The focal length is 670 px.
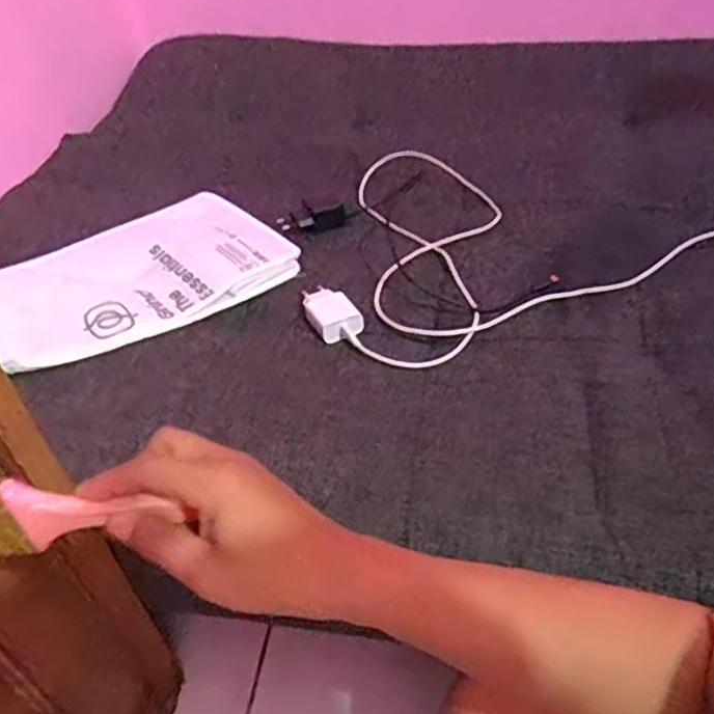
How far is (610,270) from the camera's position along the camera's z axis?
1.014m

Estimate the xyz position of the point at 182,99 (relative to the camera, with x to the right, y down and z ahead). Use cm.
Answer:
(-28.3, -41.7, 114.1)

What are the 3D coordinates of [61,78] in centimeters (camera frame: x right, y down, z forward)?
(-59.8, -56.3, 144.1)

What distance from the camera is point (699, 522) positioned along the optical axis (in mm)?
475

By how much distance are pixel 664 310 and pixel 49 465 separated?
0.600 m

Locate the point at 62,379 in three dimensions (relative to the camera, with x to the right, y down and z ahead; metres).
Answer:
(-0.268, 0.021, 0.625)

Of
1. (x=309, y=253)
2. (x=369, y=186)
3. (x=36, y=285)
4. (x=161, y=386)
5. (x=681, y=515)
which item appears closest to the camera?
(x=681, y=515)

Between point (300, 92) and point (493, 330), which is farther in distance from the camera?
point (300, 92)

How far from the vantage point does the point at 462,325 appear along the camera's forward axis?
0.662m

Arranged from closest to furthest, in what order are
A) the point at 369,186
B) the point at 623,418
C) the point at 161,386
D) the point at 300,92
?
1. the point at 623,418
2. the point at 161,386
3. the point at 369,186
4. the point at 300,92

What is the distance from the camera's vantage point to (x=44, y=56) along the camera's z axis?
1.403 meters

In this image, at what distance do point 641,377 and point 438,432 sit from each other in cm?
20.6

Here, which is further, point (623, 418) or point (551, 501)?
point (623, 418)

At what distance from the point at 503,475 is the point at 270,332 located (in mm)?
289

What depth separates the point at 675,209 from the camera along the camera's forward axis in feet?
2.837

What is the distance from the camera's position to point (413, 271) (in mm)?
708

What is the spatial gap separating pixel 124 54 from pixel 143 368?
1056 millimetres

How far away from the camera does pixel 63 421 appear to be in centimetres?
58.2

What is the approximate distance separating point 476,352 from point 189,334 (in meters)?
0.286

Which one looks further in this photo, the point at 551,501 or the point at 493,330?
the point at 493,330

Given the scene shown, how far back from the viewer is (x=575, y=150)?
97.2 centimetres

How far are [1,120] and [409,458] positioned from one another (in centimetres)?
135.3

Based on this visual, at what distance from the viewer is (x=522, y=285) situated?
731mm
